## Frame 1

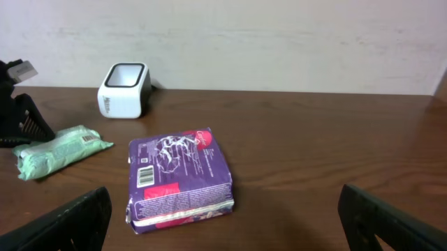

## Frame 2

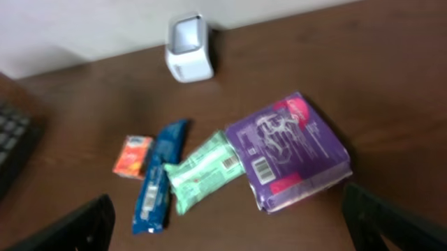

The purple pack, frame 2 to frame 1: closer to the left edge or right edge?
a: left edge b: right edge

a

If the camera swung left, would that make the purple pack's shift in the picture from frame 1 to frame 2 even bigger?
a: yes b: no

a

